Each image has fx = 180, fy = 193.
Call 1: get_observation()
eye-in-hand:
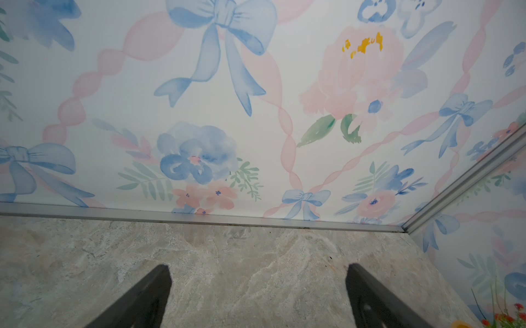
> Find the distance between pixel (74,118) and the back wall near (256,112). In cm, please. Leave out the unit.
28.5
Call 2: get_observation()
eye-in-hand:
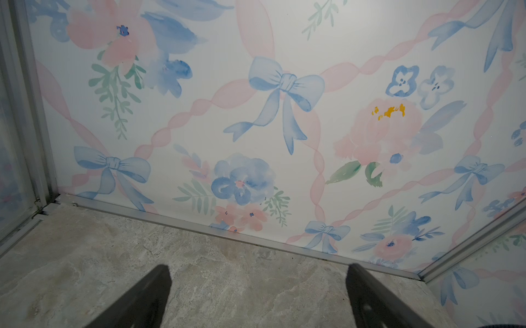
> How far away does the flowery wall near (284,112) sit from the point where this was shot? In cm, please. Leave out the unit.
36.7
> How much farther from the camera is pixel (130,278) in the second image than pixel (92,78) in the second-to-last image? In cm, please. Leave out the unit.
7.3
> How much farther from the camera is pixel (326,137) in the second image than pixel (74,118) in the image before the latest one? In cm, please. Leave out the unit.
11.7
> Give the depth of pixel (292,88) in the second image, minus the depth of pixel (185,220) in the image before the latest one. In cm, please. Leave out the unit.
-9.0
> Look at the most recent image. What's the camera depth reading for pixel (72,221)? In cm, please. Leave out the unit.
36.2
